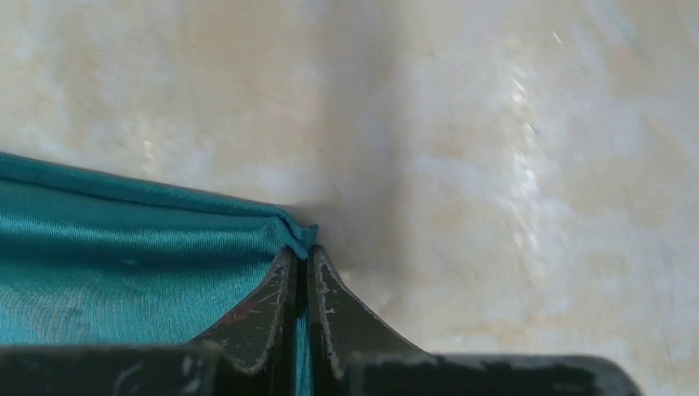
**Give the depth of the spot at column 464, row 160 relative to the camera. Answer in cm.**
13.5 centimeters.

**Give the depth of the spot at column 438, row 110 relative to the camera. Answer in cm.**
13.1 centimeters.

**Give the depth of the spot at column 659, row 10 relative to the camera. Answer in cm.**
11.7 centimeters.

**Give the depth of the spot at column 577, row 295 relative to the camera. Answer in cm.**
14.6 centimeters.

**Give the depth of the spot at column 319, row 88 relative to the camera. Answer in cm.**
13.2 centimeters.

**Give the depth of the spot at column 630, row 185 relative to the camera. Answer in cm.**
13.2 centimeters.

